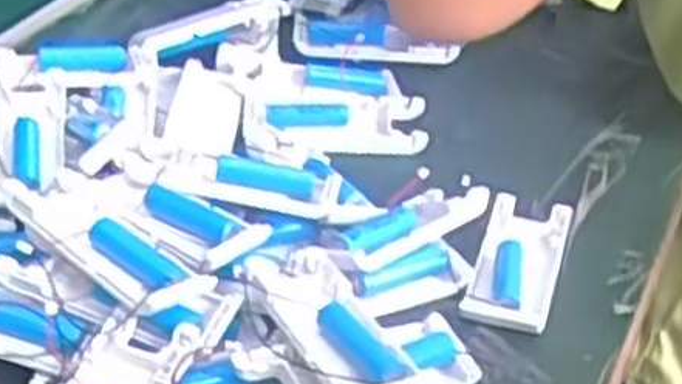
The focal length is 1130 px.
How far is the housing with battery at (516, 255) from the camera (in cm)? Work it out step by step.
Edge pixels: (557, 204), (523, 333)
Physical size ≈ 6.4 cm
Size in the image = √((557 - 523)² + (333 - 204)²) = 133 px
Depth = focal length × physical size / size in the image = 1130 × 6.4 / 133 = 54.4 cm
